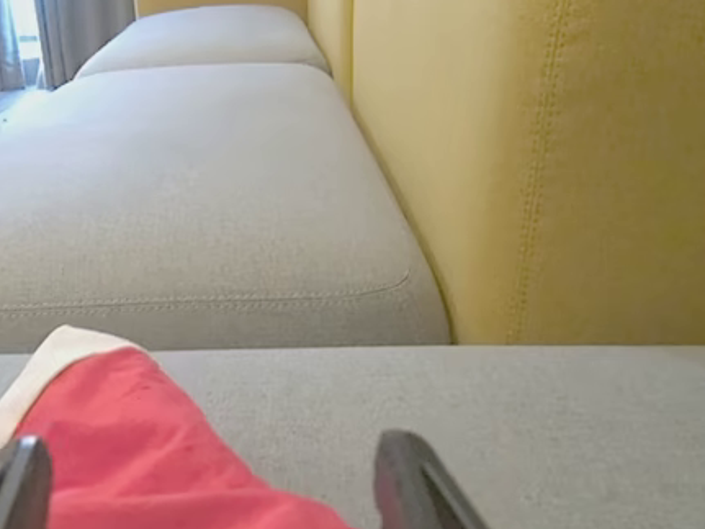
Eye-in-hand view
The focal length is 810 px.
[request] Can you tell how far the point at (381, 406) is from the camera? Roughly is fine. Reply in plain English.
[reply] The point at (381, 406) sits 40 centimetres from the camera.
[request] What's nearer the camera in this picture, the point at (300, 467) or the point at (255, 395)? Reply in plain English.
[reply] Comparing the point at (300, 467) and the point at (255, 395), the smaller distance from the camera belongs to the point at (300, 467).
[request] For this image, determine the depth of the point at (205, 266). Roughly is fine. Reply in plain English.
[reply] Measured from the camera, the point at (205, 266) is 67 centimetres away.
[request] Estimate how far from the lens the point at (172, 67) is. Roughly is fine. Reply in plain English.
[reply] The distance from the camera to the point at (172, 67) is 170 centimetres.
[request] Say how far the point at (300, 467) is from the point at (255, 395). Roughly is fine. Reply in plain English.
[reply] A straight line from the point at (300, 467) to the point at (255, 395) would be 8 centimetres long.
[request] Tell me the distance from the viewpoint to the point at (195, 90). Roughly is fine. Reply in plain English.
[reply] The point at (195, 90) sits 133 centimetres from the camera.
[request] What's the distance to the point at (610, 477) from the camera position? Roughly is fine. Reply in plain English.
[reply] The point at (610, 477) is at a depth of 35 centimetres.
